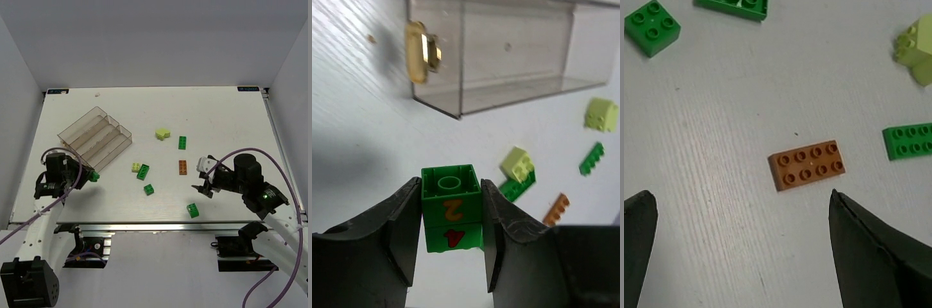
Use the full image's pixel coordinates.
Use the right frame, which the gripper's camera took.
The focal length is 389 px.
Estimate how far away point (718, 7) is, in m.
0.343
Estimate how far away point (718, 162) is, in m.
0.319
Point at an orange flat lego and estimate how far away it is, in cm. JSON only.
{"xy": [807, 164], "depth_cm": 33.7}
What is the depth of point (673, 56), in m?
0.327
